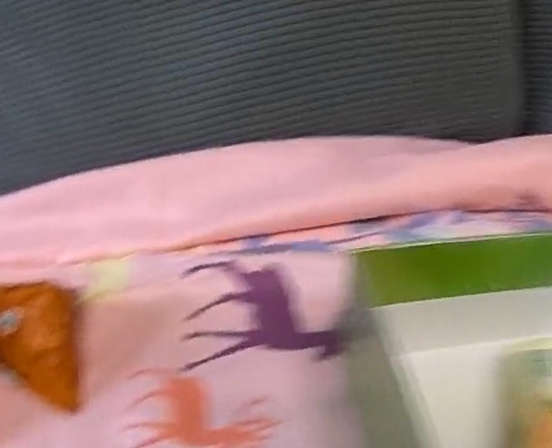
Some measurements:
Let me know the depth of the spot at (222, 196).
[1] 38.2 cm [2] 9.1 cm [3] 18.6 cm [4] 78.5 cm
[1]
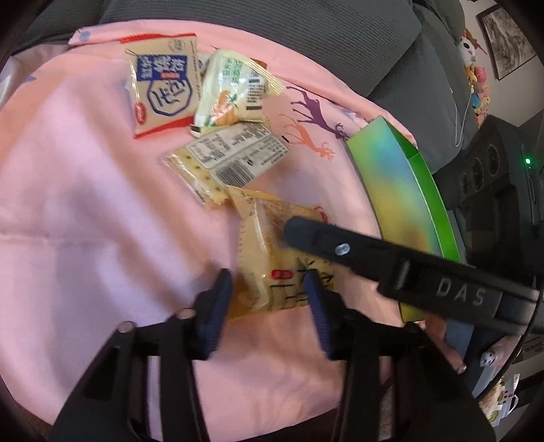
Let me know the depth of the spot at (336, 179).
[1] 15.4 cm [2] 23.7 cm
[2]
